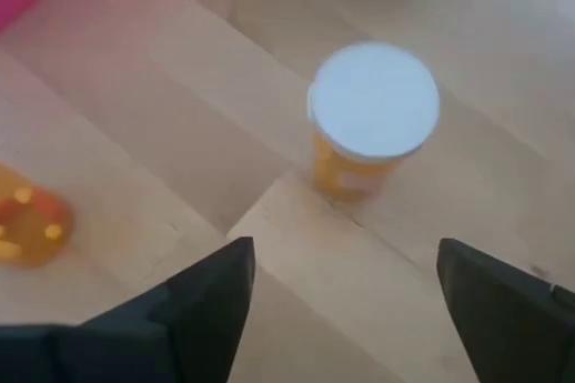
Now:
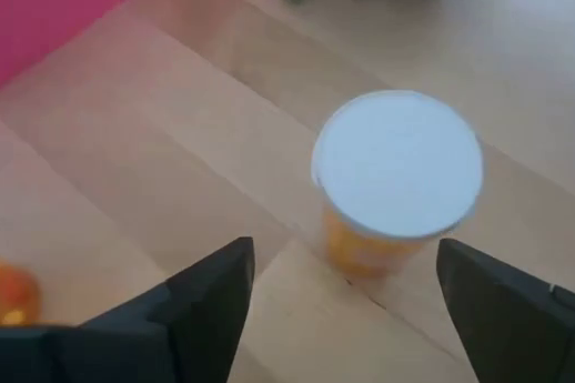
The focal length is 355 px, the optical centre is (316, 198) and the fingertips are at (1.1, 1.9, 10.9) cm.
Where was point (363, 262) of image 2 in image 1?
[346, 185]
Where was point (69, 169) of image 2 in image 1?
[83, 105]
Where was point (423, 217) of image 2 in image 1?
[395, 141]
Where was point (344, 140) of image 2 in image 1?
[336, 84]
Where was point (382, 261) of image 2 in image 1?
[363, 183]
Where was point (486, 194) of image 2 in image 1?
[444, 126]
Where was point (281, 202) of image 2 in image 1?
[277, 138]
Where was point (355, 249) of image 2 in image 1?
[341, 173]
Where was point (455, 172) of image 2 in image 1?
[419, 108]
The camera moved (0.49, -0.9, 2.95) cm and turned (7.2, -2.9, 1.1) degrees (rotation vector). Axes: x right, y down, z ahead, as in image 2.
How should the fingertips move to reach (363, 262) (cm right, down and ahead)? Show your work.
Match in image 1: (346, 185)
Lens distortion: small
Without the rotation = (346, 185) rotated by (-7.2, 2.9, -1.1) degrees = (365, 229)
Parallax in y = 229 - 262 = -33 px
Pixels from centre = 229 - 198 = 31 px
Depth = (focal length × move down - pixels from centre × move ahead) / parallax = (355 × (-0.9) - 31 × 2.95) / (-33) = (-319.5 - 91.45) / (-33) = -410.95 / (-33) = 12.5 cm
Right of the camera = (x - centre x) × depth / focal length = (363 - 316) × 12.5 / 355 = 1.7 cm
Down from the camera = (y - centre y) × depth / focal length = (262 - 198) × 12.5 / 355 = 2.3 cm
From the fingertips = (right, down, depth) - fingertips = (1.7, 2.3, 12.5) - (1.1, 1.9, 10.9) = (0.6, 0.4, 1.6) cm
Would the fingertips close on that exact spot? maybe
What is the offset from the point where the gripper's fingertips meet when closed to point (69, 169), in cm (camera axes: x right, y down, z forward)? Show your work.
Match in image 1: (83, 105)
Lens distortion: small
Without the rotation = (83, 105) rotated by (-7.2, 2.9, -1.1) degrees = (112, 158)
Parallax in x = 112 - 69 = 43 px
Pixels from centre = 112 - 316 = -204 px
Depth = (focal length × move right - pixels from centre × move ahead) / parallax = (355 × 0.49 - (-204) × 2.95) / 43 = (173.95 - (-601.8)) / 43 = 775.75 / 43 = 18.0 cm
Right of the camera ≈ -12.7 cm
Down from the camera ≈ -1.5 cm
From the fingertips = (right, down, depth) - fingertips = (-12.7, -1.5, 18.0) - (1.1, 1.9, 10.9) = (-13.8, -3.4, 7.1) cm
Would the fingertips close on that exact spot? no
